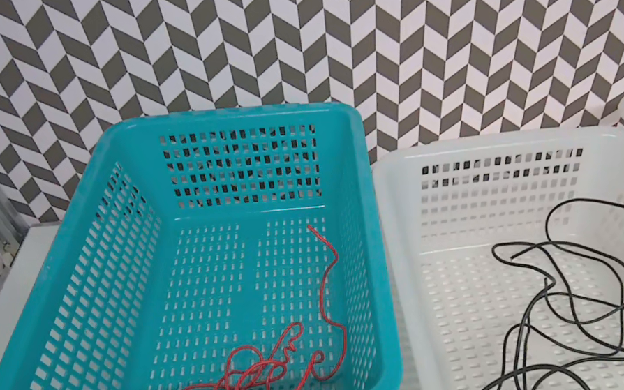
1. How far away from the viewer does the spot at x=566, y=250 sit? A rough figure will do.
19 in.
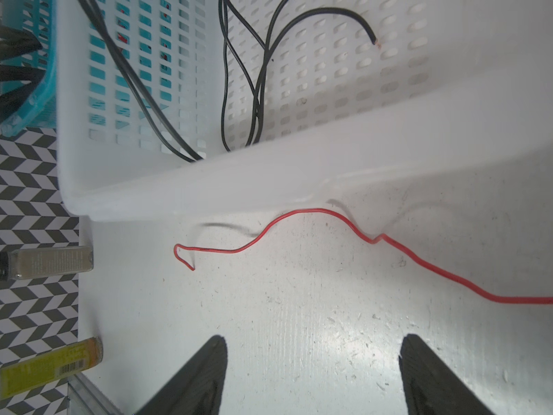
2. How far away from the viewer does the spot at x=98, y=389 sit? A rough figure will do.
18 in.
